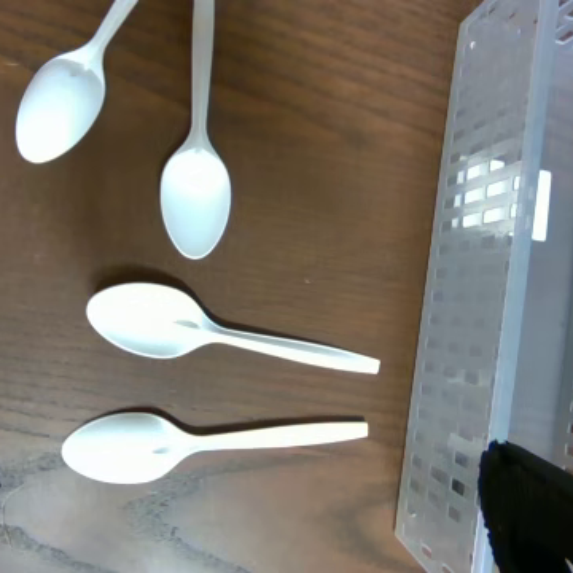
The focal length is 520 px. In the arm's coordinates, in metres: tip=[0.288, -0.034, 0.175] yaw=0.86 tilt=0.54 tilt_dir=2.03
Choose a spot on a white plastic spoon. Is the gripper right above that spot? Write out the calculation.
White plastic spoon: pixel (62, 97)
Where the gripper would land: (150, 362)
Offset right in the picture ≈ -0.047 m
Offset up in the picture ≈ 0.135 m
Picture right, in the arm's axes = (cos(yaw), sin(yaw)) = (cos(0.86), sin(0.86)) = (0.652, 0.758)
Picture up, in the arm's axes = (-sin(yaw), cos(yaw)) = (-0.758, 0.652)
Move = offset right · picture right + offset up · picture up = -0.047 · (0.652, 0.758) + 0.135 · (-0.758, 0.652) = (-0.133, 0.052) m
Goal = tip + move = (0.288, -0.034) + (-0.133, 0.052) = (0.155, 0.018) m
Distance to move = √((-0.133)² + 0.052²) = 0.143 m
Lined up (within 0.02 m)? 0.143 ≥ 0.02, so no
